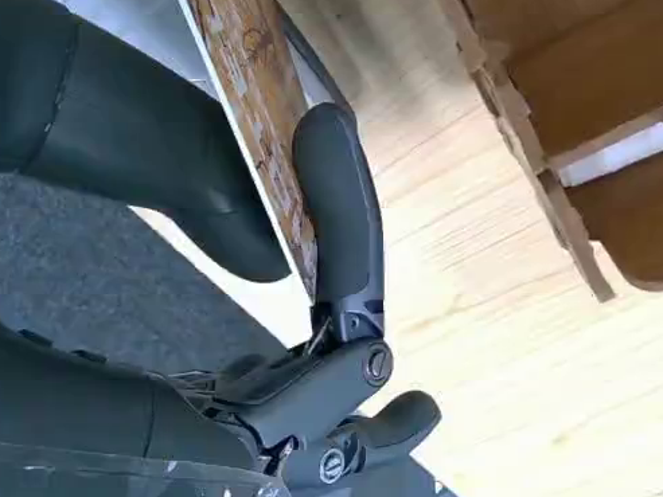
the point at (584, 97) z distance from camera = 13 cm
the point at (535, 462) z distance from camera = 42 cm
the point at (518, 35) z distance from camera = 16 cm
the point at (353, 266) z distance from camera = 13 cm
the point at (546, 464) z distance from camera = 43 cm
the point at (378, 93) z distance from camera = 24 cm
